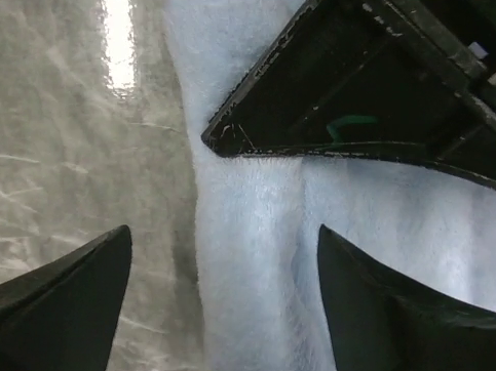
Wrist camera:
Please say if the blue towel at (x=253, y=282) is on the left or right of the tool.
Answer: right
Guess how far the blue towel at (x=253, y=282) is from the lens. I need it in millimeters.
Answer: 158 millimeters
